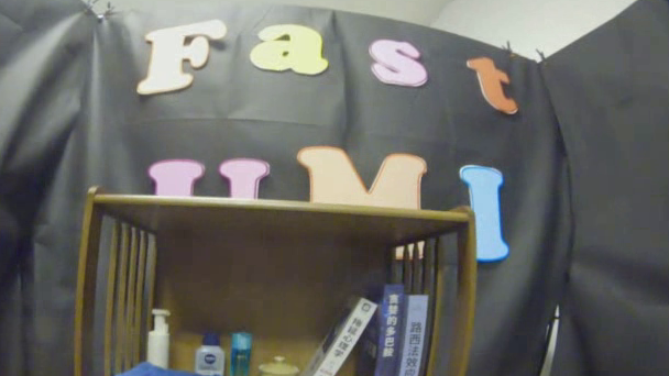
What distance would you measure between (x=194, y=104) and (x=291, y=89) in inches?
11.29

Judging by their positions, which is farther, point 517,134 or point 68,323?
point 517,134

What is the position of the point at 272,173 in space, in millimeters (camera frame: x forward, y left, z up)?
(915, 156, 45)

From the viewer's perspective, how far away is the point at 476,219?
3.198ft

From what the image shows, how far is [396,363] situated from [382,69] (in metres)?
1.003

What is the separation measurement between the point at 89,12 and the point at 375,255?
1333 millimetres

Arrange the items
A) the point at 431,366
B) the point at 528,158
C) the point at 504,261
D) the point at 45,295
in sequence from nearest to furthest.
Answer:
1. the point at 431,366
2. the point at 45,295
3. the point at 504,261
4. the point at 528,158

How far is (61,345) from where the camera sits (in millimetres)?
591

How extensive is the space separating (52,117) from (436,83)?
1191 millimetres

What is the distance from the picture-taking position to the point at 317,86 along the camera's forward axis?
106.7cm

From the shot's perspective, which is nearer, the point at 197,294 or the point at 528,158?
the point at 197,294

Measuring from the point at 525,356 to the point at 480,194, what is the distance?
0.579 meters

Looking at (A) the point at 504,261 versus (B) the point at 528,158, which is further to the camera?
(B) the point at 528,158

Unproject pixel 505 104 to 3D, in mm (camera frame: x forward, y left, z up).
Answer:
(1216, -658, 378)

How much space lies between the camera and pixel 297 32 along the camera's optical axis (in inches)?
46.78

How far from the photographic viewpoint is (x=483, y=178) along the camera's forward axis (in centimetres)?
103.6

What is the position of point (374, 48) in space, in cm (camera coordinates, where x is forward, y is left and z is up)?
(120.5, -17.3, 57.1)

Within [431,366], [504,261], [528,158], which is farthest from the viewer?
[528,158]

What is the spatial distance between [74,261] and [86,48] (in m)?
0.832

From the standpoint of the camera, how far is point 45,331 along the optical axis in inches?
22.86

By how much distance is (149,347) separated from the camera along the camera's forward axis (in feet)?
1.847

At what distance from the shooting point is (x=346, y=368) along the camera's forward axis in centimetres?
70.9

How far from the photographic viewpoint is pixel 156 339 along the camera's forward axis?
1.867ft
